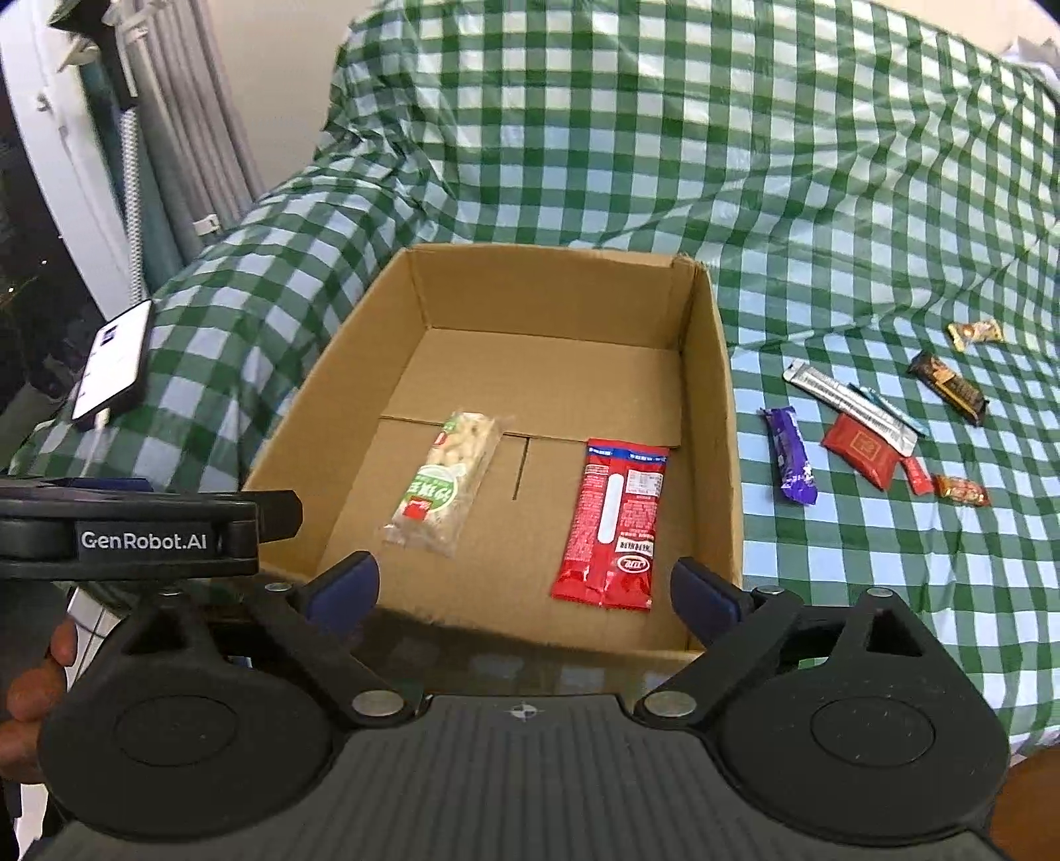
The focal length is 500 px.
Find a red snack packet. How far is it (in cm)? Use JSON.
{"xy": [613, 524], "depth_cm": 33.9}
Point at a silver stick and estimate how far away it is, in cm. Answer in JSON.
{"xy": [845, 401], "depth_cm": 43.0}
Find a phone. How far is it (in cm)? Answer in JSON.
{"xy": [110, 371], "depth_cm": 29.7}
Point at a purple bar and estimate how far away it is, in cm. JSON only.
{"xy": [790, 462], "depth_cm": 37.4}
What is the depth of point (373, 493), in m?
0.381
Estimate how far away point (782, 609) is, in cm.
8.0
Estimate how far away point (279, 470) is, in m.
0.301
